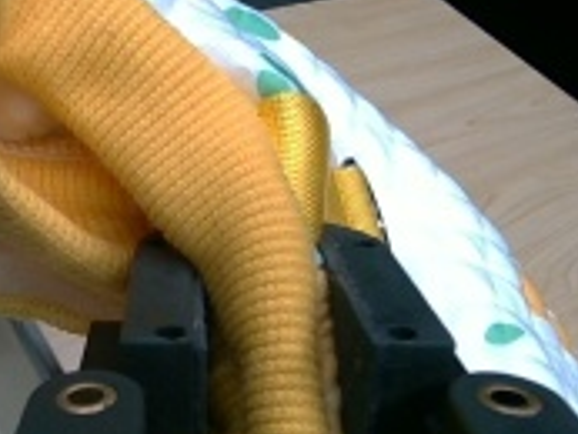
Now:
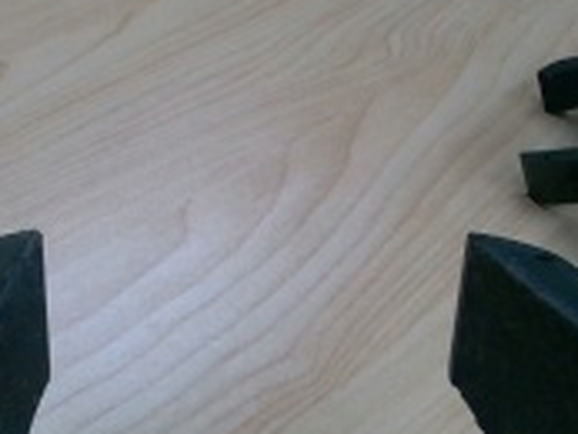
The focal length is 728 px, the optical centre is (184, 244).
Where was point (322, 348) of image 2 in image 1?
out of view
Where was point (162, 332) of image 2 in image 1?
out of view
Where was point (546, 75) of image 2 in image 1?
out of view
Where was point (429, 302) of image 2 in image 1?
out of view
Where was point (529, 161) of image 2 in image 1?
out of view
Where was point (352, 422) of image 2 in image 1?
out of view
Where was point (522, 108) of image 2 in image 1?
out of view
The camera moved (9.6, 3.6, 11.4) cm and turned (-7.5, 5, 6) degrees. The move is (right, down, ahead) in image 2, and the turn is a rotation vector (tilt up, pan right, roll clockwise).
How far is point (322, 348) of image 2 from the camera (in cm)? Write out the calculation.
Same point in image 1: out of view, so can't triangulate
Depth ≈ 24.0 cm
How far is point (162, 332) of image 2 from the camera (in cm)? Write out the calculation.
Same point in image 1: out of view, so can't triangulate
Depth ≈ 23.2 cm
